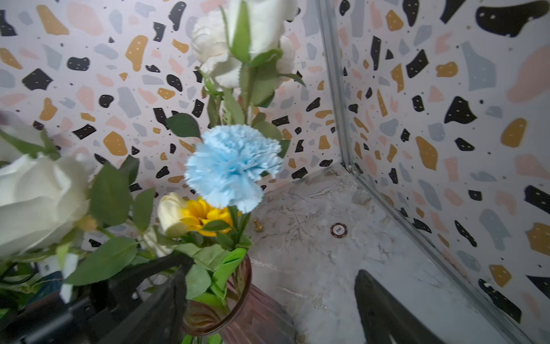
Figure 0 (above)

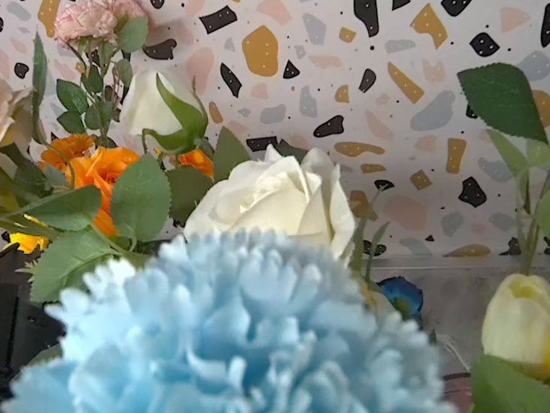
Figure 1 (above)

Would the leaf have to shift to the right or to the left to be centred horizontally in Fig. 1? left
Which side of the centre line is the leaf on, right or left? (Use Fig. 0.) left
